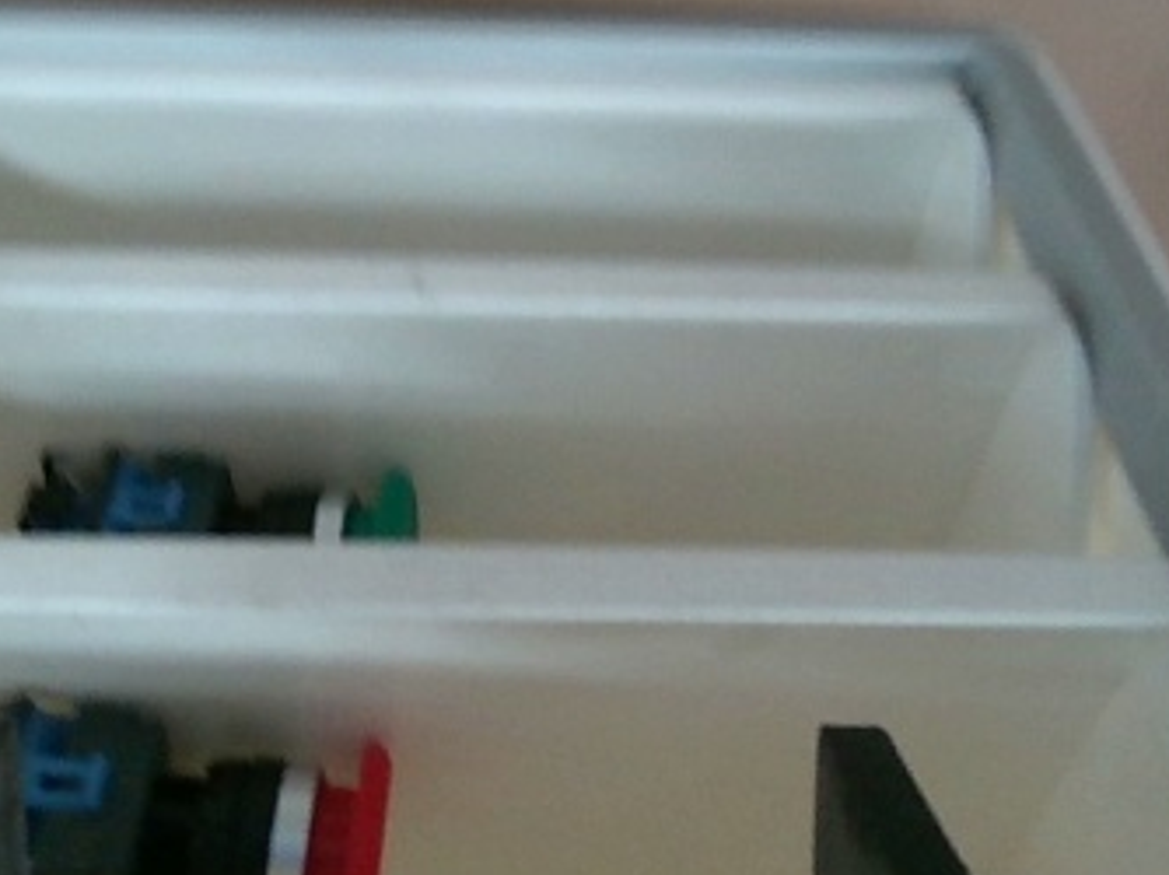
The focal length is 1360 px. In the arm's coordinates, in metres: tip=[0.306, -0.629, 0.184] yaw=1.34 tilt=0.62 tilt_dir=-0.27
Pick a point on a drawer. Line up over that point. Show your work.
Drawer: at (421, 610)
Going straight down, the gripper lands at: (473, 47)
Gap right in the picture ~ -0.003 m
Gap up in the picture ~ -0.012 m
Picture right, in the arm's axes = (cos(yaw), sin(yaw)) = (cos(1.34), sin(1.34)) = (0.229, 0.973)
Picture up, in the arm's axes = (-sin(yaw), cos(yaw)) = (-0.973, 0.229)
Move = gap right * picture right + gap up * picture up = -0.003 * (0.229, 0.973) + (-0.012) * (-0.973, 0.229) = (0.011, -0.006) m
Target = tip + move = (0.306, -0.629) + (0.011, -0.006) = (0.317, -0.635) m
Distance to move = sqrt(0.011**2 + (-0.006)**2) = 0.013 m
Lined up before the move (within 0.02 m)? 0.013 < 0.02, so yes
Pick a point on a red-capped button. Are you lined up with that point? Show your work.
Red-capped button: at (232, 848)
Going straight down, the gripper lands at: (473, 47)
Gap right in the picture ~ -0.034 m
Gap up in the picture ~ -0.049 m
Picture right, in the arm's axes = (cos(yaw), sin(yaw)) = (cos(1.34), sin(1.34)) = (0.229, 0.973)
Picture up, in the arm's axes = (-sin(yaw), cos(yaw)) = (-0.973, 0.229)
Move = gap right * picture right + gap up * picture up = -0.034 * (0.229, 0.973) + (-0.049) * (-0.973, 0.229) = (0.040, -0.044) m
Target = tip + move = (0.306, -0.629) + (0.040, -0.044) = (0.346, -0.673) m
Distance to move = sqrt(0.040**2 + (-0.044)**2) = 0.059 m
Lined up (within 0.02 m)? 0.059 >= 0.02, so no
